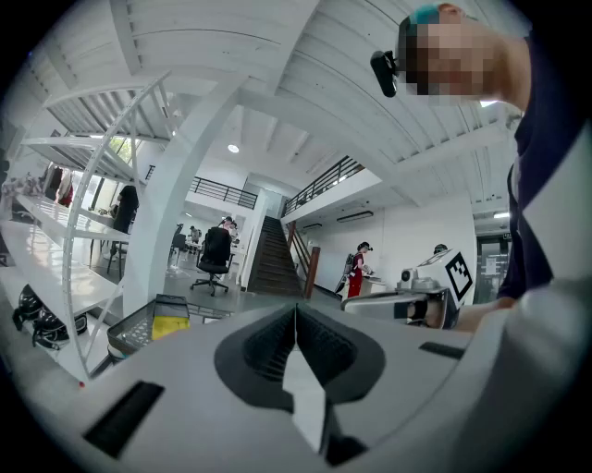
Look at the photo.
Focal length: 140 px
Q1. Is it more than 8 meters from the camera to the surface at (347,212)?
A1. No.

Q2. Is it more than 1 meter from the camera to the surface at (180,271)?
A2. Yes.

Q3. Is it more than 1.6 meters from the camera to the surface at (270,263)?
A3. Yes.

